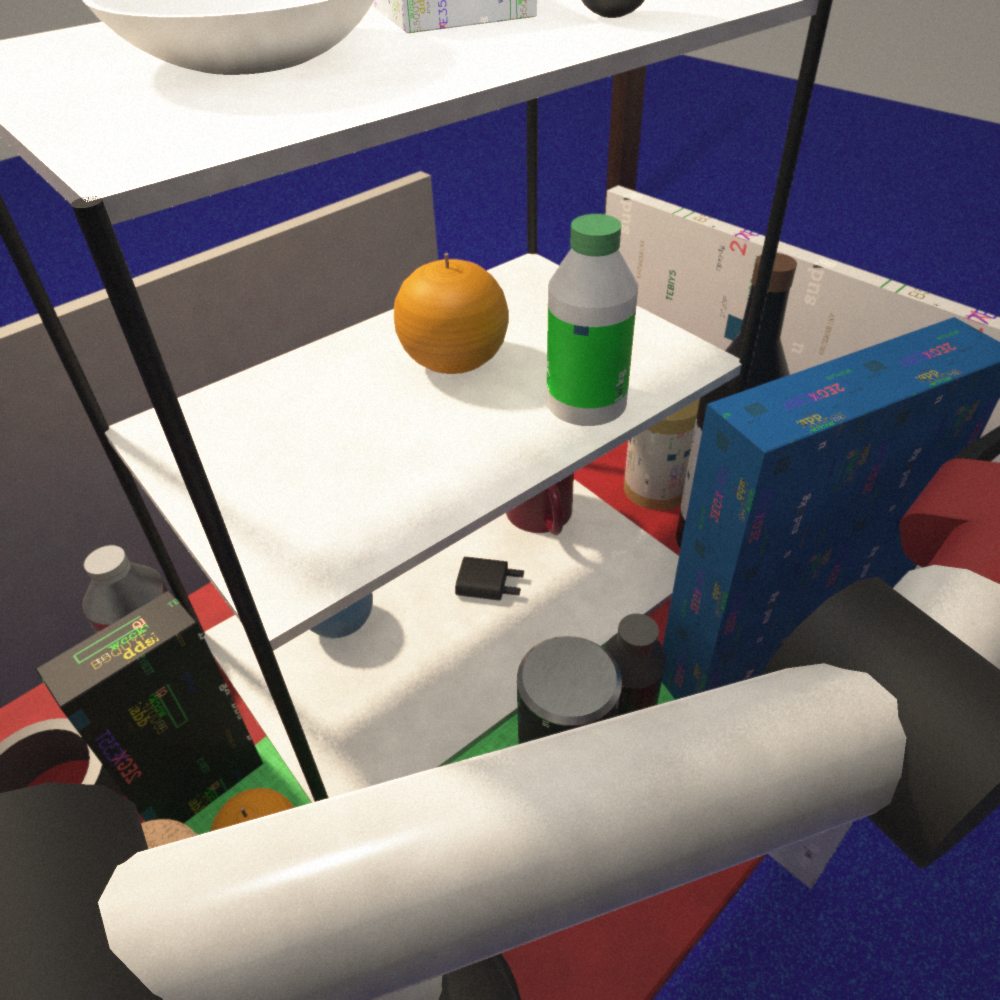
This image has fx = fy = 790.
Relative to the camera, the bottle at (591, 325) sits at a depth of 48.9 centimeters.
The distance between the lens and the box at (815, 492) is 50.3 centimeters.
Relative to the camera, the bowl at (232, 32) sits at a depth of 31.4 centimeters.
